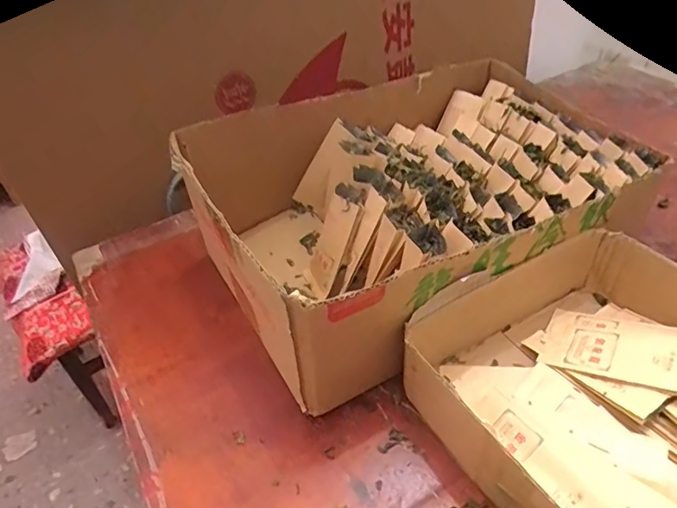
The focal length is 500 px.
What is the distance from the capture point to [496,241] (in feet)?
1.213

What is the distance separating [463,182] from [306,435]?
0.254 m

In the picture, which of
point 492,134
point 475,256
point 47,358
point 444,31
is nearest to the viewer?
point 475,256

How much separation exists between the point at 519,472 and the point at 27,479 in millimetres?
1296

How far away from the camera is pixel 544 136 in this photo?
48.8cm

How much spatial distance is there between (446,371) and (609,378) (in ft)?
0.392

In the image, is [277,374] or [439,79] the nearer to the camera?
[277,374]

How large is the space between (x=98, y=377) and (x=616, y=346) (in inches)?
44.74

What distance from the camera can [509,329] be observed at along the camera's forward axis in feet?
1.469

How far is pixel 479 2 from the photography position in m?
0.718

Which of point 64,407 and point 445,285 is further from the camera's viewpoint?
point 64,407

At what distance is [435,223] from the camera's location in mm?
384

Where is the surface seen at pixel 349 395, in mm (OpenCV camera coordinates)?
(9, 113, 400)

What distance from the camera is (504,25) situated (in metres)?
0.764

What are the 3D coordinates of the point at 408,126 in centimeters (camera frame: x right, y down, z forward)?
(7.8, -14.4, 56.7)

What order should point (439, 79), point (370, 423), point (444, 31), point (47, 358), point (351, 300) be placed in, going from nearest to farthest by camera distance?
point (351, 300), point (370, 423), point (439, 79), point (444, 31), point (47, 358)

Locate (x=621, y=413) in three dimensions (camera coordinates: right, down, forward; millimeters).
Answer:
(201, 113, 359)

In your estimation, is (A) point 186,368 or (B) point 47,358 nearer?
(A) point 186,368

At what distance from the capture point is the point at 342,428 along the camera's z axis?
15.72 inches

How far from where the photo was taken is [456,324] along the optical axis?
0.426 meters

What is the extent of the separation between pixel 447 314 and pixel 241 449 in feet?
0.648

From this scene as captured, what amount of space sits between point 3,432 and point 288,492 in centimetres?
128.8

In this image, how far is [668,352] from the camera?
374 millimetres
